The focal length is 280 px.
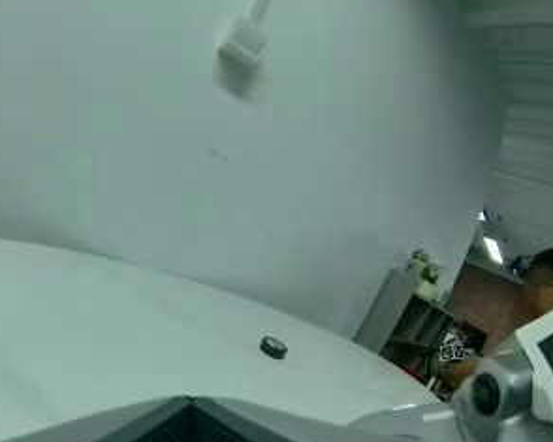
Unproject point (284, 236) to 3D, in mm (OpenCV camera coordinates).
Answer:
(25, 44, 848)

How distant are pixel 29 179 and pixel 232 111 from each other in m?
0.476

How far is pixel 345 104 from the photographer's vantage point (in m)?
0.879

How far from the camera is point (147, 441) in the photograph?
6.1cm

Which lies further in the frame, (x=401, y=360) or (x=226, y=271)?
(x=401, y=360)

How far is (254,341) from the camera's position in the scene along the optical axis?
50.5cm

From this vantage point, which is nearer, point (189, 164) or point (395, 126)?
point (189, 164)

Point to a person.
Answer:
(546, 275)

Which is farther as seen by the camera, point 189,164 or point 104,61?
point 189,164

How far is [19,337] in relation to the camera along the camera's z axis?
0.622 ft

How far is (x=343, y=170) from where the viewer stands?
3.065 feet

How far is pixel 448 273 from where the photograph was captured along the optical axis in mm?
1758

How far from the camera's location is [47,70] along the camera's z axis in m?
0.398

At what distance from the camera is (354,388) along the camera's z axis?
1.650 feet

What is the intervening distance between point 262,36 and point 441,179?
114.0cm

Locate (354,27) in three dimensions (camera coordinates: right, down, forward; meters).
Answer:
(0.270, -0.597, 0.844)

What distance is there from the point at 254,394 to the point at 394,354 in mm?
1281

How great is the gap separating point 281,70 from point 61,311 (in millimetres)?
728
